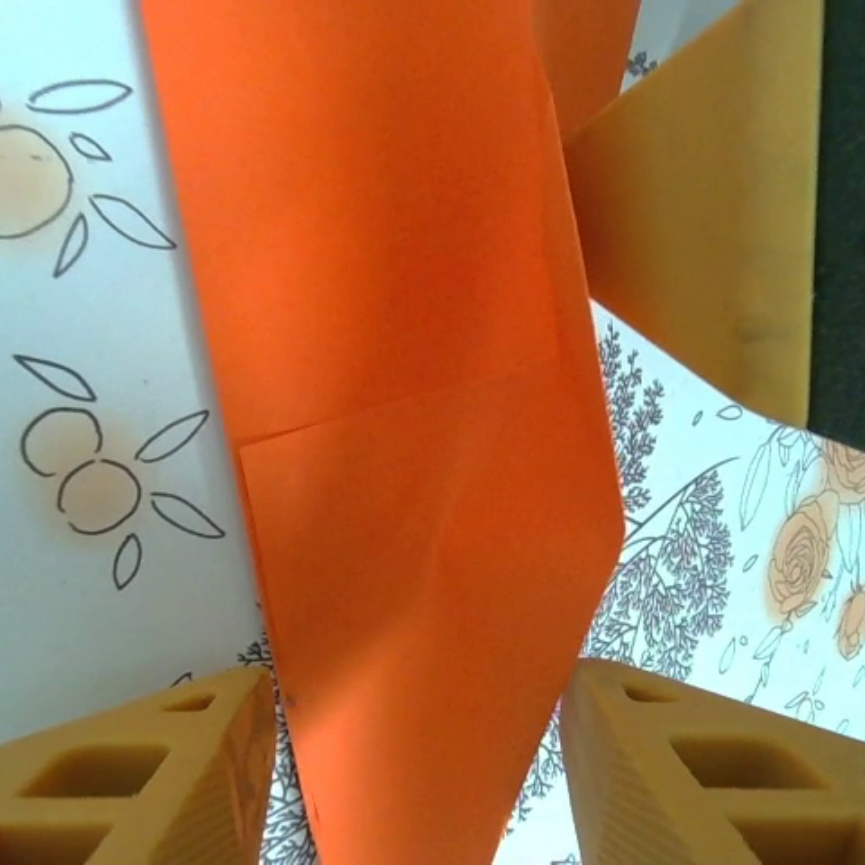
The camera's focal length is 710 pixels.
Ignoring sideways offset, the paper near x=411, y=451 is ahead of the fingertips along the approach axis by 2 cm.
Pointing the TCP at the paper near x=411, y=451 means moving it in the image up.
